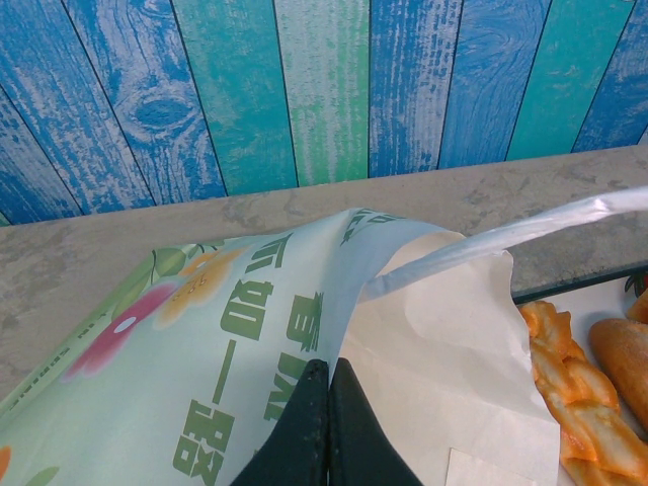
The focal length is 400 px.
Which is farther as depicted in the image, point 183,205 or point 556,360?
point 183,205

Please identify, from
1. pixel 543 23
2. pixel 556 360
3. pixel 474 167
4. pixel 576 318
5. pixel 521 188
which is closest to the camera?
pixel 556 360

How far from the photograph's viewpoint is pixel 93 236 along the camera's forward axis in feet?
1.54

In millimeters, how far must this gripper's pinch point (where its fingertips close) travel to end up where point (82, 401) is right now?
132

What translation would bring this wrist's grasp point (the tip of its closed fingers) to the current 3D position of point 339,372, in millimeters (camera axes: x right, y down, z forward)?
(2, -6, -12)

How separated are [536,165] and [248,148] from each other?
1.206ft

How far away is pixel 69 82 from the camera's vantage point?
1.325ft

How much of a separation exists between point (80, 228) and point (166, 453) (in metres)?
0.43

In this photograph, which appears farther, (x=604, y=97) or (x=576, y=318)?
(x=604, y=97)

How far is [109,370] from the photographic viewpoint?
6.78 inches

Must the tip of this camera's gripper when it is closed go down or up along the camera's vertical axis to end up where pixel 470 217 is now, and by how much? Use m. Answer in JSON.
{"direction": "up", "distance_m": 0.063}

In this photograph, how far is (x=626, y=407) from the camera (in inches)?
11.14

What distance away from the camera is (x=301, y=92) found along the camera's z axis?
44.3cm

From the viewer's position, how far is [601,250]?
40.6 cm

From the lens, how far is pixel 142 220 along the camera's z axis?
0.48 metres

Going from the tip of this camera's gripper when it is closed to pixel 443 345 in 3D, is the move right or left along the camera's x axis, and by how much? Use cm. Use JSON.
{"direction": "right", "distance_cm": 4.8}

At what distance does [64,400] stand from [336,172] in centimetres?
40.6

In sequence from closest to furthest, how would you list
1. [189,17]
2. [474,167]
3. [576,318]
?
[576,318] → [189,17] → [474,167]

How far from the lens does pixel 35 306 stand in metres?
0.40

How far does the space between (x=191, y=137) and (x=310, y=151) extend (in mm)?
142

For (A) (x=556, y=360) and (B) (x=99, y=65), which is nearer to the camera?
(A) (x=556, y=360)

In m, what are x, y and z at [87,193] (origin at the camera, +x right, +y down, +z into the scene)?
(-0.302, -0.063, 0.497)

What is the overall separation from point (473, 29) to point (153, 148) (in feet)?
1.25

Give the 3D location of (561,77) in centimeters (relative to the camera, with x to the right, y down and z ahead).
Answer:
(28.0, -19.7, 46.5)

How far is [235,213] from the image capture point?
0.48 meters

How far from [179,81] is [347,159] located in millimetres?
215

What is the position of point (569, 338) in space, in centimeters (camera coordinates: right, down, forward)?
(19.5, 7.6, 31.4)
